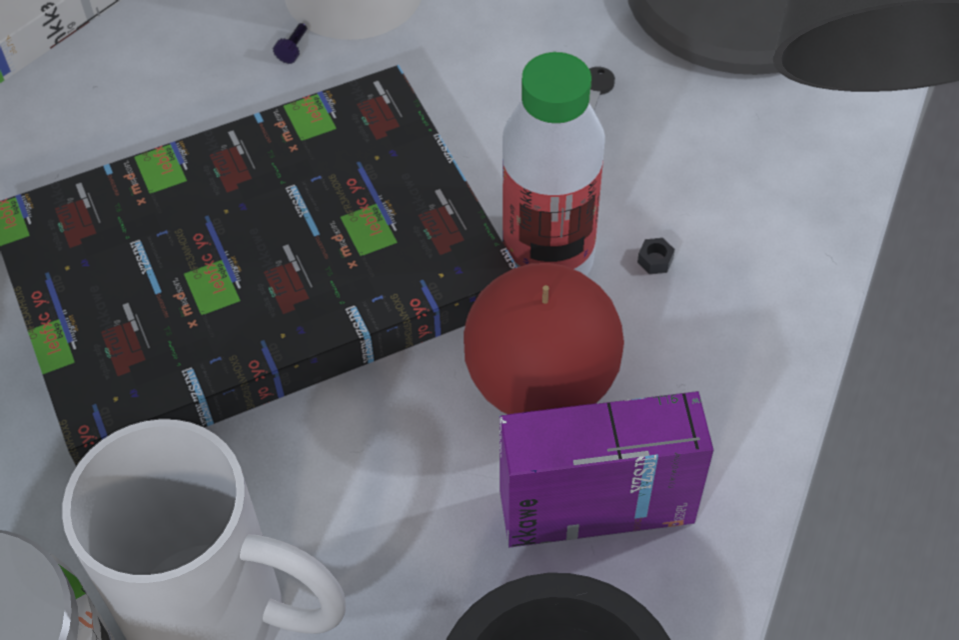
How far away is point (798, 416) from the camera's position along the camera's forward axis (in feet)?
2.199

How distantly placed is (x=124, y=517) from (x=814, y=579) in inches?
44.17

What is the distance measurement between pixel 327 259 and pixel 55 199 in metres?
0.144

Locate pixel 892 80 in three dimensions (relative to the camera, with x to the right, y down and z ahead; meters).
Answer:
(0.157, -0.091, 0.543)

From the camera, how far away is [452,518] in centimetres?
64.3

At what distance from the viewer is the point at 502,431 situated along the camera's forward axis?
1.929 ft

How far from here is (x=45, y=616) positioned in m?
0.513

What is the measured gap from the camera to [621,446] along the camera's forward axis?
0.583 metres

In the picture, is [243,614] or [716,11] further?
[716,11]

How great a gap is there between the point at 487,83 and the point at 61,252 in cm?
24.7

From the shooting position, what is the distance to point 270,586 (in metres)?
0.588

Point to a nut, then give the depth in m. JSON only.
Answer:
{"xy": [655, 248], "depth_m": 0.720}

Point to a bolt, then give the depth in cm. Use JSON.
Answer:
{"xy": [289, 45], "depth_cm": 78.8}

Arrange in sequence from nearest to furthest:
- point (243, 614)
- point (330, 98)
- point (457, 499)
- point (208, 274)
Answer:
point (243, 614), point (457, 499), point (208, 274), point (330, 98)

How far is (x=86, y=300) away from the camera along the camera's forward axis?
684 millimetres

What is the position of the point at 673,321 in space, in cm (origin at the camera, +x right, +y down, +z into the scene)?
(9.5, 0.1, 70.1)

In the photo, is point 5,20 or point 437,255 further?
point 5,20

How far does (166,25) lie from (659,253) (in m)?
0.316

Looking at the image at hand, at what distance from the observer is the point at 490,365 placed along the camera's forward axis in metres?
0.629
